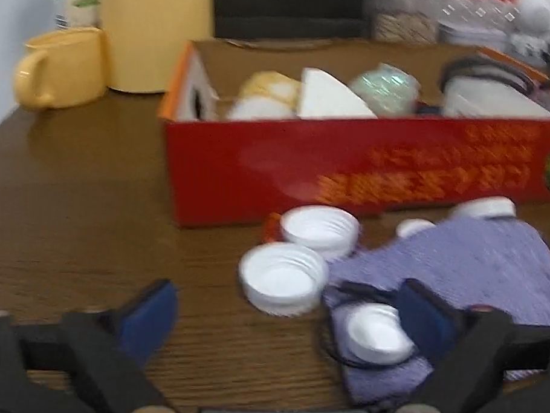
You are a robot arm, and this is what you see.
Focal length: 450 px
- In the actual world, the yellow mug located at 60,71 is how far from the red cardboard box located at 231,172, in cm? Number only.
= 31.5
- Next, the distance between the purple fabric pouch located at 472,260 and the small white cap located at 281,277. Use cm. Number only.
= 9.8
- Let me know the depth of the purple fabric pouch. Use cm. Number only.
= 21.5
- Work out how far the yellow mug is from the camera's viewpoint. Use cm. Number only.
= 44.9
